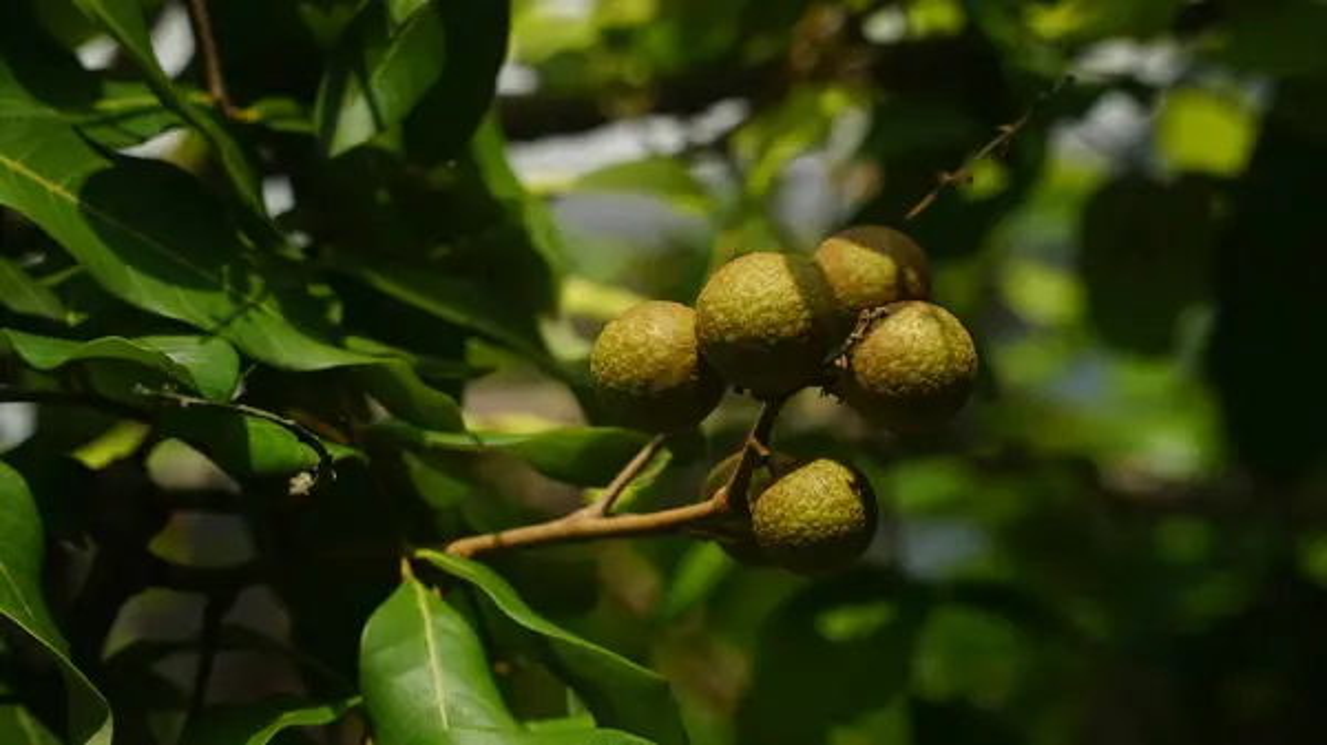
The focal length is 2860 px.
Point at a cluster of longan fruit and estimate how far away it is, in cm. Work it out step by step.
Pixel: (786, 354)
Edge pixels: (627, 425), (954, 319)
Size in the image = sqrt((954 - 627)**2 + (425 - 319)**2) = 344 px
True size ~ 5.7 cm
Depth = focal length * true size / size in the image = 2860 * 5.7 / 344 = 47.4 cm
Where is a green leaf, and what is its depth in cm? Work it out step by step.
Pixel: (538, 447)
Edge pixels: (372, 429), (644, 445)
Size in the image = sqrt((644 - 372)**2 + (445 - 429)**2) = 272 px
True size ~ 5.0 cm
Depth = focal length * true size / size in the image = 2860 * 5.0 / 272 = 52.6 cm
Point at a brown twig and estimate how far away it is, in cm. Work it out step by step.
Pixel: (589, 529)
Edge pixels: (447, 547), (722, 509)
Size in the image = sqrt((722 - 447)**2 + (547 - 509)**2) = 278 px
True size ~ 4.8 cm
Depth = focal length * true size / size in the image = 2860 * 4.8 / 278 = 49.4 cm
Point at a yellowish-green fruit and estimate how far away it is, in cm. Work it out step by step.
Pixel: (766, 323)
Edge pixels: (761, 253), (772, 396)
Size in the image = sqrt((772 - 761)**2 + (396 - 253)**2) = 143 px
True size ~ 2.3 cm
Depth = focal length * true size / size in the image = 2860 * 2.3 / 143 = 46.0 cm
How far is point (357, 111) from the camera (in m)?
0.524
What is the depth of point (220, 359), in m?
0.478
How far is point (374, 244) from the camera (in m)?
0.553
